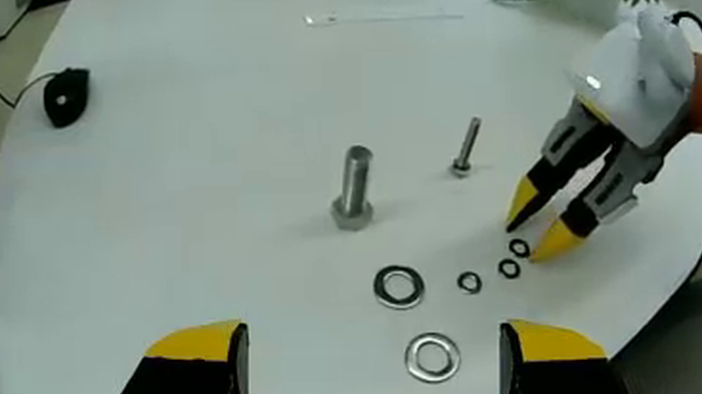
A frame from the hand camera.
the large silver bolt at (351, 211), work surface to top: 3 in
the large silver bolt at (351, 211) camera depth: 12 in
